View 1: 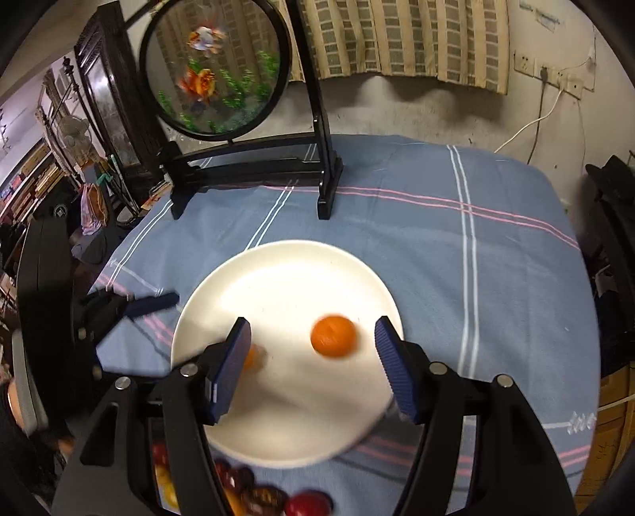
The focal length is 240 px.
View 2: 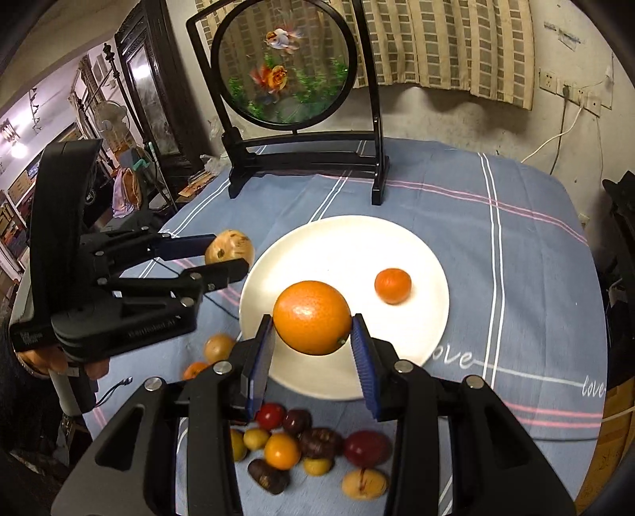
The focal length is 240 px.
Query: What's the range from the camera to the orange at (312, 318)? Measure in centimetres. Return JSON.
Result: {"estimate_cm": 10.6}
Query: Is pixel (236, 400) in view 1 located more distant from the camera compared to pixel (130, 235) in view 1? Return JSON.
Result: {"estimate": false}
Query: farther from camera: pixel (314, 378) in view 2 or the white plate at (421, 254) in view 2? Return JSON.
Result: {"estimate": "white plate at (421, 254) in view 2"}
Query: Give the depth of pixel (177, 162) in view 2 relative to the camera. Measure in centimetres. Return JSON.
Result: {"estimate_cm": 146.2}
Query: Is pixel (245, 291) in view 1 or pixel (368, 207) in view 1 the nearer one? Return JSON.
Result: {"estimate": "pixel (245, 291) in view 1"}
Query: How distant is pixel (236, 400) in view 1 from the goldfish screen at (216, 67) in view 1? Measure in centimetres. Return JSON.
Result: {"estimate_cm": 45.2}
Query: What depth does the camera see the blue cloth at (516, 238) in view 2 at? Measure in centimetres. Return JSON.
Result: {"estimate_cm": 28.2}
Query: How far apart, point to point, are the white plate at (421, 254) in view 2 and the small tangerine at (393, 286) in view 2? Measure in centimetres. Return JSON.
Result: {"estimate_cm": 6.9}
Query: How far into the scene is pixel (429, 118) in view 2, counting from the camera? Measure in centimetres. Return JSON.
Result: {"estimate_cm": 82.2}
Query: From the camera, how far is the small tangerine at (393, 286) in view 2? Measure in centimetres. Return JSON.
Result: {"estimate_cm": 26.4}
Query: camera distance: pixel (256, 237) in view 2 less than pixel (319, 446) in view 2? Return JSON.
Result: {"estimate": false}
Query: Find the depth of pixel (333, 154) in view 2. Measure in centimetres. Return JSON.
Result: {"estimate_cm": 46.1}
